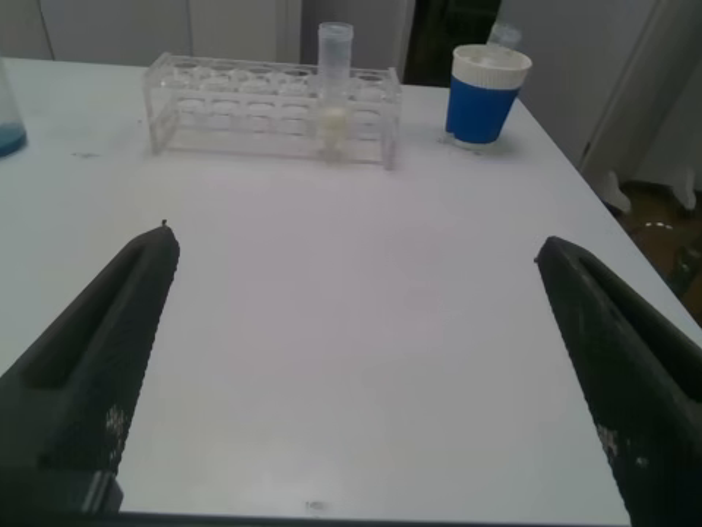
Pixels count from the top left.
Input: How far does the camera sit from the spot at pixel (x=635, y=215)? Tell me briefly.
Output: Roughly 179.4 cm from the viewpoint.
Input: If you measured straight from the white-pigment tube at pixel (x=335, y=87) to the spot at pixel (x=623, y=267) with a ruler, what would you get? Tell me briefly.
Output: It's about 29.0 cm.
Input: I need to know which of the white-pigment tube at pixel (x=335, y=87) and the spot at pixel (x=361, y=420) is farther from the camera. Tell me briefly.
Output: the white-pigment tube at pixel (x=335, y=87)
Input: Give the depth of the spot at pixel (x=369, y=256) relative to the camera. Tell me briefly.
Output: Close to 36.4 cm.
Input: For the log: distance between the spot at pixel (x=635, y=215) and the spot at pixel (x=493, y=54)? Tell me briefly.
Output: Straight line: 156.6 cm.
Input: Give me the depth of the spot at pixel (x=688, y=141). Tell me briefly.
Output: The spot at pixel (x=688, y=141) sits about 182.5 cm away.
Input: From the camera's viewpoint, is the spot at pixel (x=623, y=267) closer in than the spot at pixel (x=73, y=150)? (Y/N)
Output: Y.
